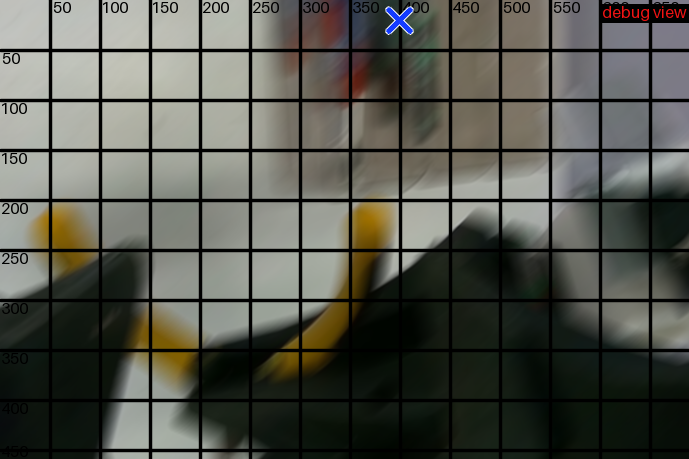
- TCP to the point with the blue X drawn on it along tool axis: 26.9 centimetres
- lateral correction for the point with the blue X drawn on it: right
